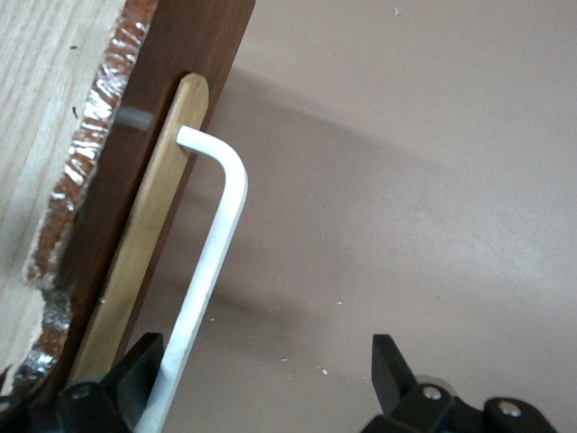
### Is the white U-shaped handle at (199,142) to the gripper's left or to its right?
I'd say left.

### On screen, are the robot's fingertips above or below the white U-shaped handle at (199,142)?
In the 2D image, the robot's fingertips are below the white U-shaped handle at (199,142).

